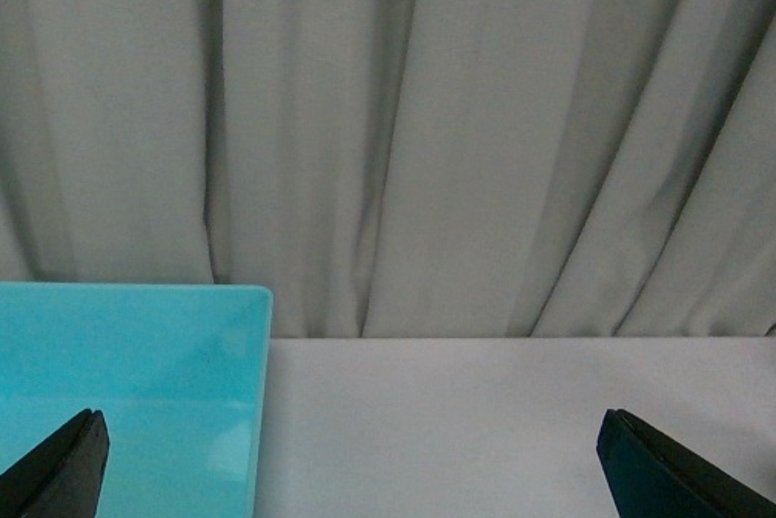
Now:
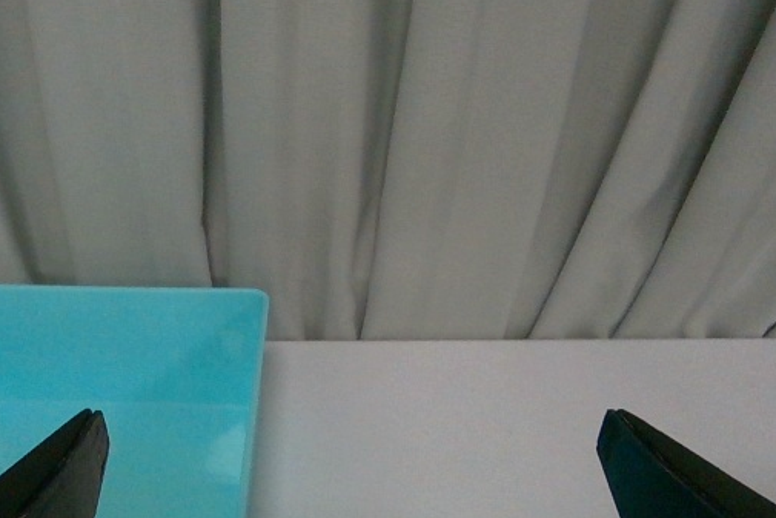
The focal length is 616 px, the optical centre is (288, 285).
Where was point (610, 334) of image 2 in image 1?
[613, 332]
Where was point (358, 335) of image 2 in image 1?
[360, 333]
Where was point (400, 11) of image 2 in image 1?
[404, 8]
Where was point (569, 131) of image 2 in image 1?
[573, 129]
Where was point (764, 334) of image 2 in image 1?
[766, 332]
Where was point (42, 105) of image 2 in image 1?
[44, 102]
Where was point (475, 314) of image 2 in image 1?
[477, 312]
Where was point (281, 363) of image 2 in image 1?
[285, 360]
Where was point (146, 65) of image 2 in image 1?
[149, 62]
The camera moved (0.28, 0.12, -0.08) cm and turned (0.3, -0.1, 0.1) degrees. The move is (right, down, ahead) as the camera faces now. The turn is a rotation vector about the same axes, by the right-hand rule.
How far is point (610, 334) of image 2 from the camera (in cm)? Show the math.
Match in image 1: (613, 332)
Lens distortion: small
Without the rotation = (613, 332) rotated by (-0.3, 0.1, -0.1) degrees = (615, 335)
Shift in x = 615 - 610 = 5 px, too small to triangulate
Estimated depth ≈ 54.5 cm
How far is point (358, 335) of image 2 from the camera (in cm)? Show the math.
Match in image 1: (360, 333)
Lens distortion: small
Without the rotation = (360, 333) rotated by (-0.3, 0.1, -0.1) degrees = (361, 336)
Shift in x = 361 - 358 = 3 px, too small to triangulate
Estimated depth ≈ 54.5 cm
